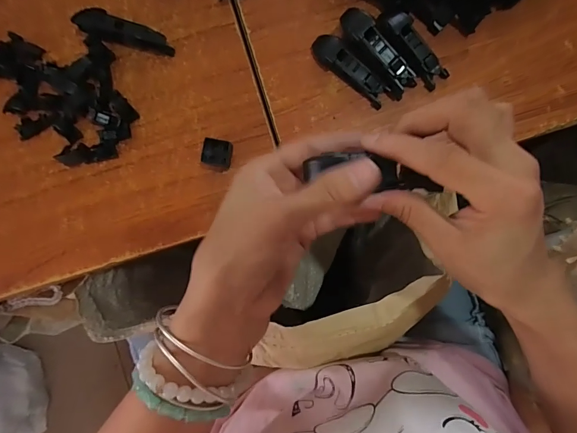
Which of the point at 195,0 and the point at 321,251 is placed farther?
the point at 321,251

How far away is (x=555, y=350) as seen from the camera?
19.8 centimetres

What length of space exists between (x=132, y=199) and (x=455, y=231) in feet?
0.798

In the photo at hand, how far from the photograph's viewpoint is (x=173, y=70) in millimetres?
303

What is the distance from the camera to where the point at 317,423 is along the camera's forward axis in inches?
10.28

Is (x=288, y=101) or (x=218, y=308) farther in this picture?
(x=288, y=101)

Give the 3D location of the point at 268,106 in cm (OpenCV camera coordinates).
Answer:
(-1.5, -8.9, 29.7)

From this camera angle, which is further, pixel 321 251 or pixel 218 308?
pixel 321 251

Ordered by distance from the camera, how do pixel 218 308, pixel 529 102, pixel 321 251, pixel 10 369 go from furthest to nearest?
1. pixel 10 369
2. pixel 321 251
3. pixel 529 102
4. pixel 218 308

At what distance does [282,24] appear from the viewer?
0.297 metres

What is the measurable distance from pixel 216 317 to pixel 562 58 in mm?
338

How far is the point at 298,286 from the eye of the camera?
14.30 inches

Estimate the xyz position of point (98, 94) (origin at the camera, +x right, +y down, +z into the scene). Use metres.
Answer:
(-0.147, -0.095, 0.302)

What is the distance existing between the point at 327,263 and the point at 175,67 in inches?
9.50

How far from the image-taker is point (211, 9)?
0.301m

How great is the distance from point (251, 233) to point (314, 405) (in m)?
0.182

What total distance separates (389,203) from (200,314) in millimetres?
111

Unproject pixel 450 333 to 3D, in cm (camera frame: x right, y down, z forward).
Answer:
(18.1, 13.0, 38.9)

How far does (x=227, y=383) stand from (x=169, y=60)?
24.5 cm

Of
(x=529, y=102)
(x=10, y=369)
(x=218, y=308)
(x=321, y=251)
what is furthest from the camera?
(x=10, y=369)

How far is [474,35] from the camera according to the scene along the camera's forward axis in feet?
0.953

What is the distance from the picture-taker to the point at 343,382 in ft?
0.955

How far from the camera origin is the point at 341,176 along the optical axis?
0.578 feet
